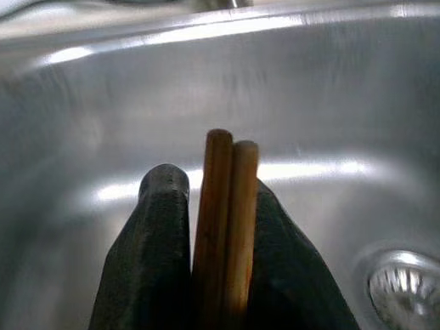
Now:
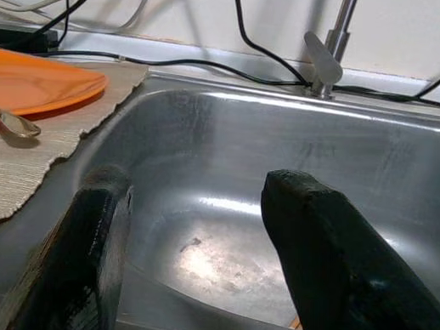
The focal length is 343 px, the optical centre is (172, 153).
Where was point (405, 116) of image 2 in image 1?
[348, 4]
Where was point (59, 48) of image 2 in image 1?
out of view
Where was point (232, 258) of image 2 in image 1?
hidden
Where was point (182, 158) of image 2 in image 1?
[71, 151]
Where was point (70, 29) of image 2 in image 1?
out of view
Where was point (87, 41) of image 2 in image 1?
out of view
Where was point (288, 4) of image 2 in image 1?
out of view
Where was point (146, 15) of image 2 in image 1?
out of view
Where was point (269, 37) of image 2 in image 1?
out of view
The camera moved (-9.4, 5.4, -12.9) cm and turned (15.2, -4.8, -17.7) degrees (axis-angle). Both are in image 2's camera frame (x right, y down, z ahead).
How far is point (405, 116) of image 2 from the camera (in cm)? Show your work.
Same point in image 1: (348, 4)
Lens distortion: small
Corrected for the turn = (348, 4) rotated by (-15.2, 4.8, 17.7) degrees = (398, 160)
Parallax in y = 160 − 116 = 44 px
Pixels from centre = 160 − 153 = 7 px
Depth = (focal length × move down − pixels from centre × move ahead) ÷ parallax = (343 × 5.4 − 7 × (-12.9)) ÷ 44 = (1852.2 − (-90.3)) ÷ 44 = 1942.5 ÷ 44 = 44.1 cm
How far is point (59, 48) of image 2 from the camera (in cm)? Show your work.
Same point in image 1: out of view, so can't triangulate
Estimated depth ≈ 52.5 cm
